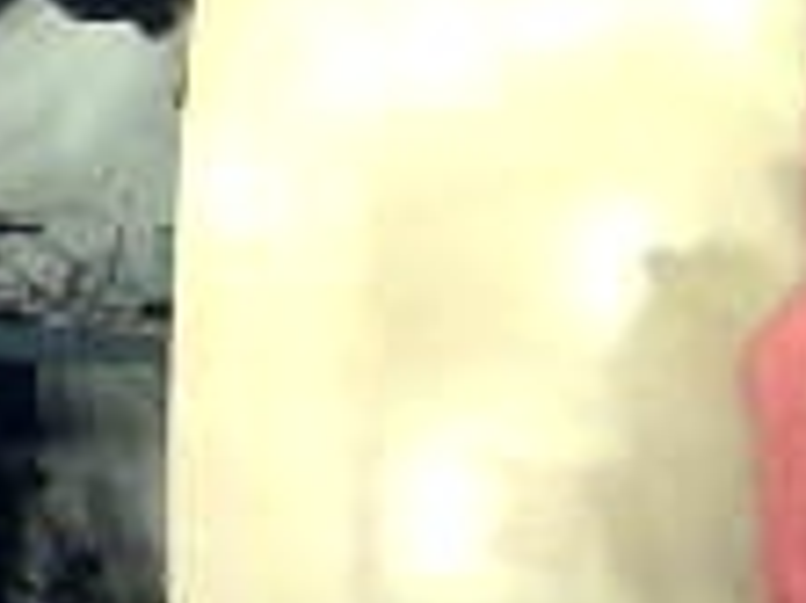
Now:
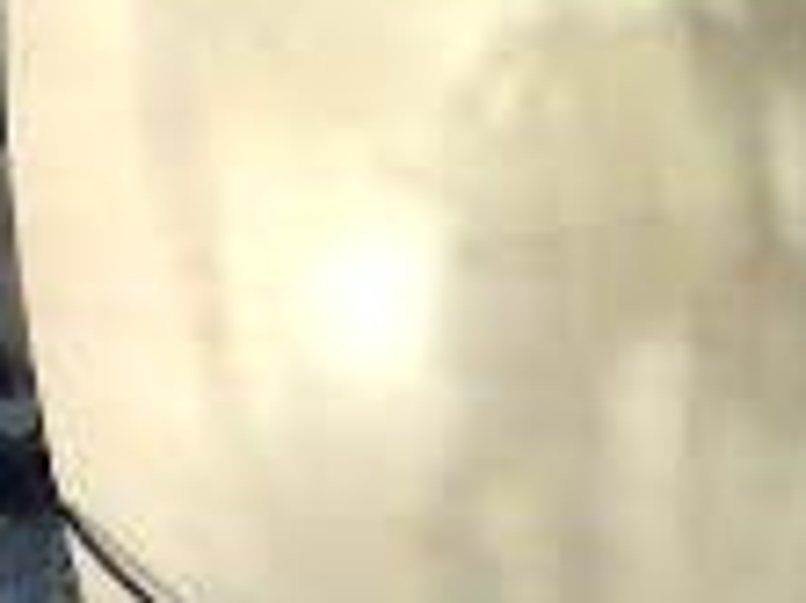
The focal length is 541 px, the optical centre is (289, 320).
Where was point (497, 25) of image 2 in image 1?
[502, 602]
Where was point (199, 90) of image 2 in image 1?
[308, 579]
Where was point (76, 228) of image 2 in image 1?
out of view
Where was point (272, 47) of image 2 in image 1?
[358, 571]
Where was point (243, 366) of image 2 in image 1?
out of view
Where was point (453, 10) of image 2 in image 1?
[476, 586]
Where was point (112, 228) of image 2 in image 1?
out of view
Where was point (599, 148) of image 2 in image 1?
out of view
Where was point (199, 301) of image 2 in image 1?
out of view
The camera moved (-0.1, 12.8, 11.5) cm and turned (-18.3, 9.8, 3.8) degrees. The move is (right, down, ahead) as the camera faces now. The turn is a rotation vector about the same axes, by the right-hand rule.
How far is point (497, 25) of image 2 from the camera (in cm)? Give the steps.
In image 1: (502, 602)
Lens distortion: too large to triangulate
Depth by eye ≈ 13.8 cm
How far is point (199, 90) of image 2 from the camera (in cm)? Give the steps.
In image 1: (308, 579)
Lens distortion: too large to triangulate
Depth by eye ≈ 18.3 cm
